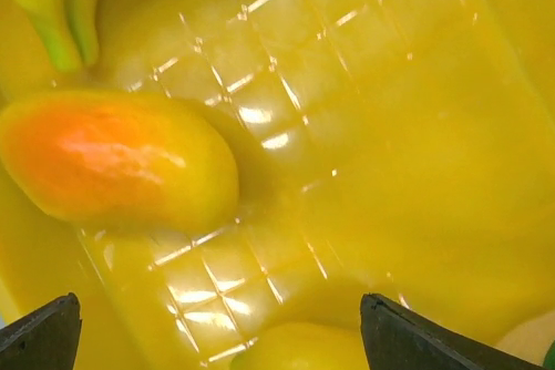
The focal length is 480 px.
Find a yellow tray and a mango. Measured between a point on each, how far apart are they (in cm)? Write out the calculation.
Yellow tray: at (443, 94), depth: about 19.6 cm
Mango: at (117, 158), depth: about 19.0 cm
Difference across the image: about 13.5 cm
Depth difference = 19.6 - 19.0 = 0.6 cm
Total distance = sqrt(difference across the image^2 + depth difference^2) = sqrt(13.5^2 + 0.6^2) = 13.5 cm
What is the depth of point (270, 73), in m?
0.217
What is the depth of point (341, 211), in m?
0.217
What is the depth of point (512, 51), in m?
0.185
